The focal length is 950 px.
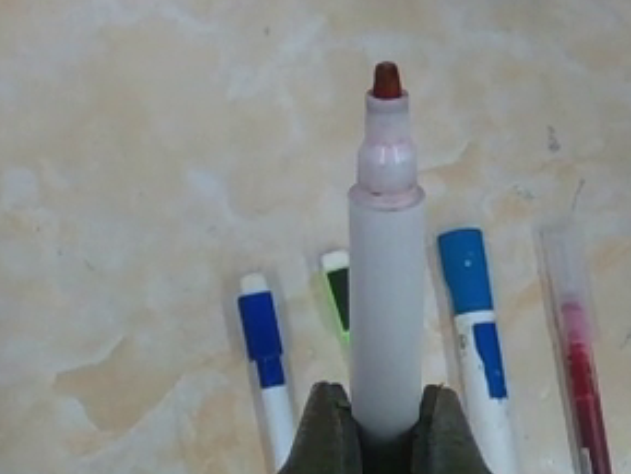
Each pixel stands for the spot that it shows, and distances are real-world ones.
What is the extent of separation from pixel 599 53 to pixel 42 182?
222mm

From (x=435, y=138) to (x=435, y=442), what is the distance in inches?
10.12

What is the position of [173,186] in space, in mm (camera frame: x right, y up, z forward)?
(-51, 18, 351)

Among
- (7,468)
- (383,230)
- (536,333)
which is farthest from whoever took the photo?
(536,333)

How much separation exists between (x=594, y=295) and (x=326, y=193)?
0.110 meters

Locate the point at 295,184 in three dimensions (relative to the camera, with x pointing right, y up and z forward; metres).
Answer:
(-0.006, 0.019, 0.355)

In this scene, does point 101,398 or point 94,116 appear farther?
point 94,116

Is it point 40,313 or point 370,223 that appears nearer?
point 370,223

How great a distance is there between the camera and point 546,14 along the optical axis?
1.252 feet

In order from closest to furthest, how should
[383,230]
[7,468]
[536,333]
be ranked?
[383,230] → [7,468] → [536,333]

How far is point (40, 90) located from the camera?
1.169 ft

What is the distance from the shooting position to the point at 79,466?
32.5 centimetres

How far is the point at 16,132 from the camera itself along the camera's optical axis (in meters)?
0.352

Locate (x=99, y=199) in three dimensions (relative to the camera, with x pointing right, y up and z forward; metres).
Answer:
(-0.077, 0.013, 0.348)

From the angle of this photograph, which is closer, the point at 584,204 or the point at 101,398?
the point at 101,398

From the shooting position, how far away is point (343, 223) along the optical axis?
353 millimetres

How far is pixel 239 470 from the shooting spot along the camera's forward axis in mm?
329

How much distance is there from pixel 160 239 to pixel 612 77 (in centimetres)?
19.0

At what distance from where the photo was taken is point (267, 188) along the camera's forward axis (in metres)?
0.354

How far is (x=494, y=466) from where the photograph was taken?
1.074ft

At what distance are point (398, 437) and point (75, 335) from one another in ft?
0.764

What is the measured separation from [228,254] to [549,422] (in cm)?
13.3

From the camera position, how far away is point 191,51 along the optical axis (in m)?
0.365
